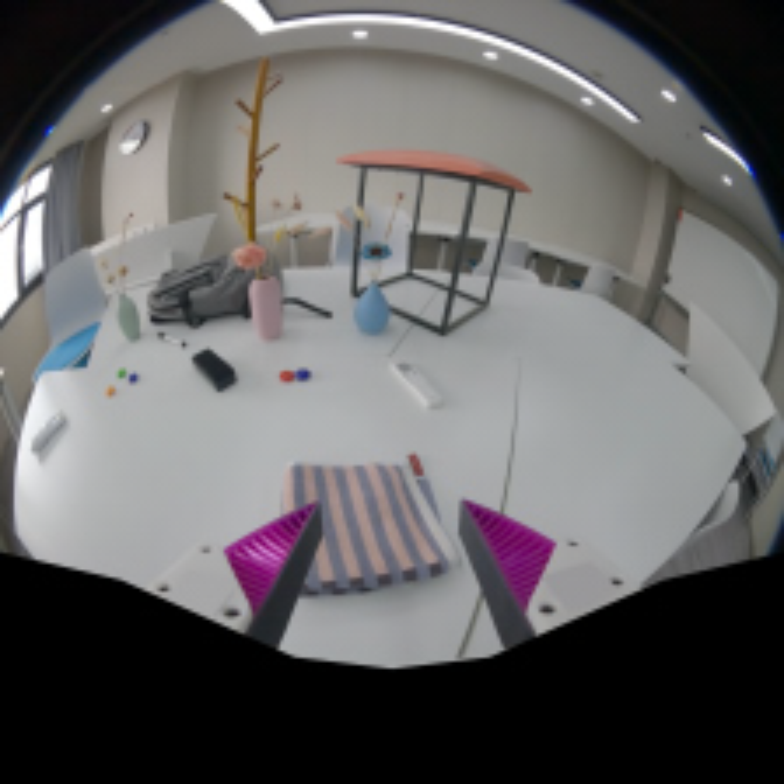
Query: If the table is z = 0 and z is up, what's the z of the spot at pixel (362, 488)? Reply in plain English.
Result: It's 20 mm up.
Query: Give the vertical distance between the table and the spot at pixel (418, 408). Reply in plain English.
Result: Its height is 0 mm.
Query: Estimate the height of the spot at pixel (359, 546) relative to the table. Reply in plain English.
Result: It's 22 mm up.
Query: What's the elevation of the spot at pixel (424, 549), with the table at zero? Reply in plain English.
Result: It's 23 mm up.
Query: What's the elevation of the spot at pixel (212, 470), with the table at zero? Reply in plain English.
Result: Its height is 0 mm.
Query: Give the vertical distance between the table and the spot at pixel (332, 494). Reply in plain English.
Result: It's 21 mm up.
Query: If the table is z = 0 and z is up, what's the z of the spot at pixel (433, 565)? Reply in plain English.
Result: It's 25 mm up.
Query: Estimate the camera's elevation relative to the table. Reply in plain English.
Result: The camera is at 379 mm.
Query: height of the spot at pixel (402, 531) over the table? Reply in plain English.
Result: It's 17 mm up.
